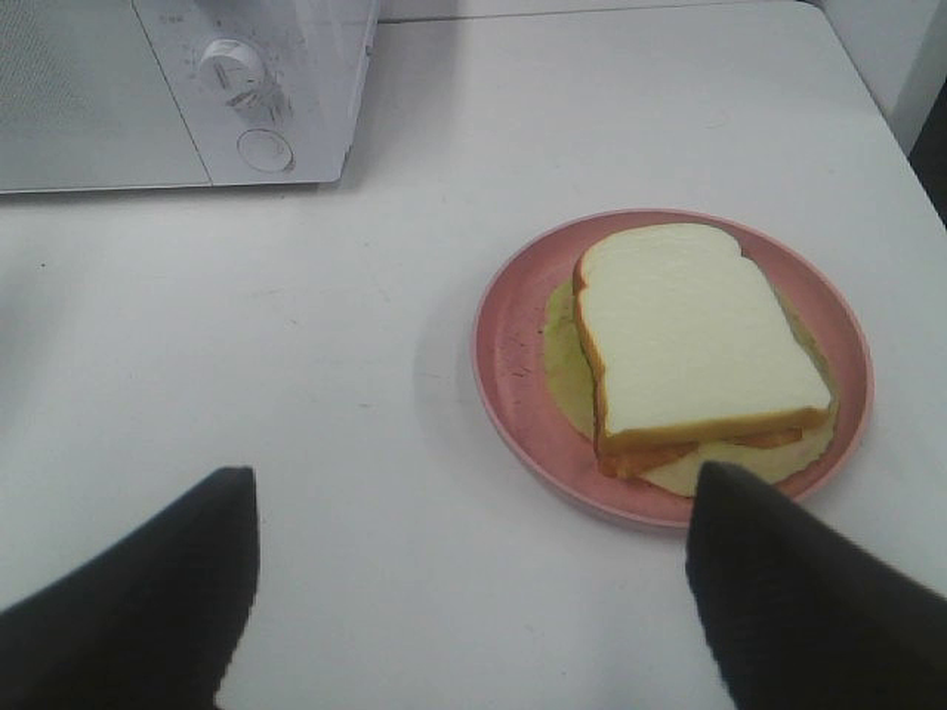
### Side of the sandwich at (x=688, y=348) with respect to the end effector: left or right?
Right

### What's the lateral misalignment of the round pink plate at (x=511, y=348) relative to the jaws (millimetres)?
27 millimeters to the right

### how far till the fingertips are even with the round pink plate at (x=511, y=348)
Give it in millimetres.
284 millimeters

